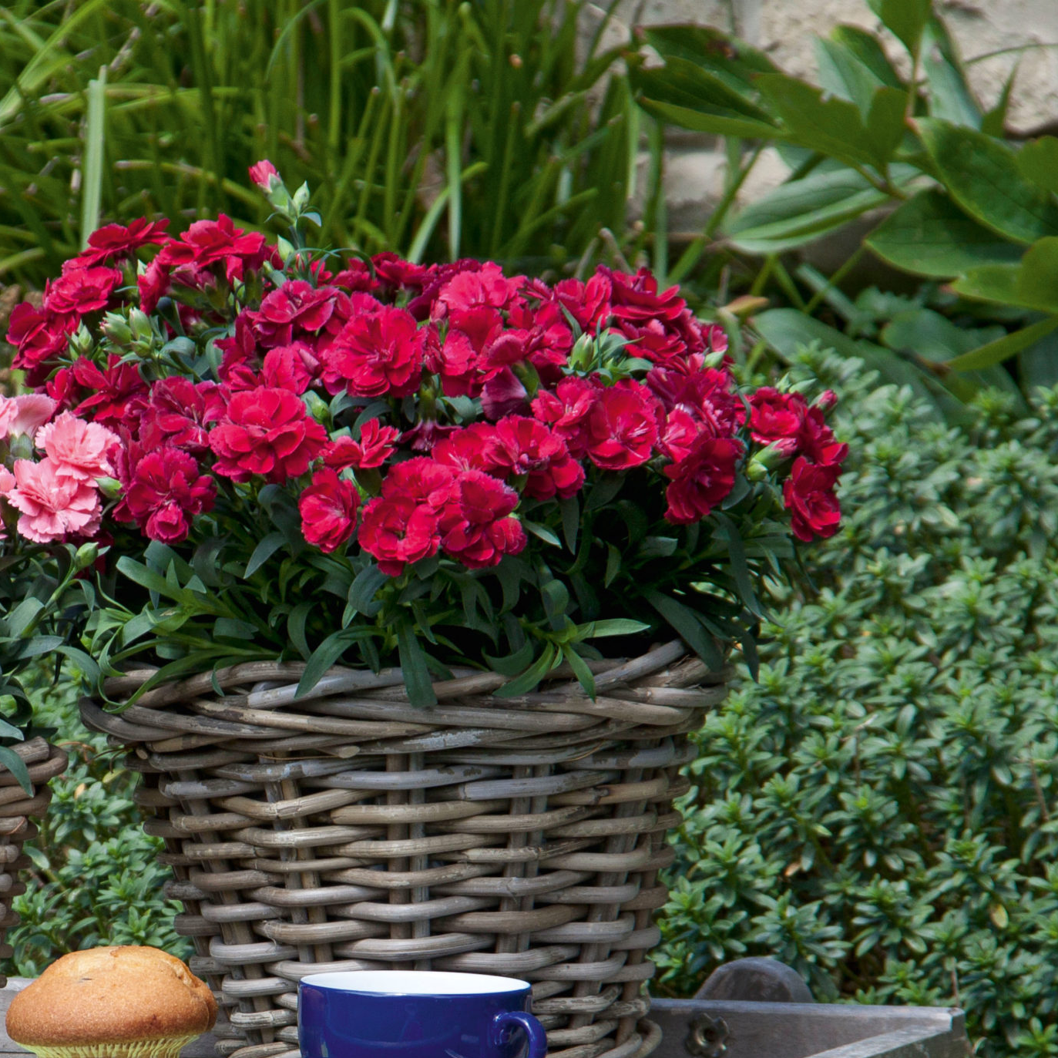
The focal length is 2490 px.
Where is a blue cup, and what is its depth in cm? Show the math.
Pixel: (421, 1023)
Edges: (297, 1017), (547, 1039)
Apparent size = √((547 - 297)² + (1039 - 1017)²) = 251 px
True size ≈ 9.6 cm
Depth = focal length × true size / apparent size = 2490 × 9.6 / 251 = 95.2 cm
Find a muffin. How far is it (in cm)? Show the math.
Pixel: (111, 1012)
Edges: (7, 1023), (214, 1002)
Apparent size = √((214 - 7)² + (1023 - 1002)²) = 208 px
True size ≈ 8.4 cm
Depth = focal length × true size / apparent size = 2490 × 8.4 / 208 = 100.6 cm
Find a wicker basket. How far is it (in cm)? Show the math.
Pixel: (419, 837)
Edges: (149, 823), (670, 851)
Apparent size = √((670 - 149)² + (851 - 823)²) = 522 px
True size ≈ 21.4 cm
Depth = focal length × true size / apparent size = 2490 × 21.4 / 522 = 102.1 cm
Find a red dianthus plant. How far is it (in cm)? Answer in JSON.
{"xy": [406, 454], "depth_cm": 102.4}
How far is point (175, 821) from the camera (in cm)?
106.6
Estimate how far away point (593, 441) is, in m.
0.98
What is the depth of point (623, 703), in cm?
100.6
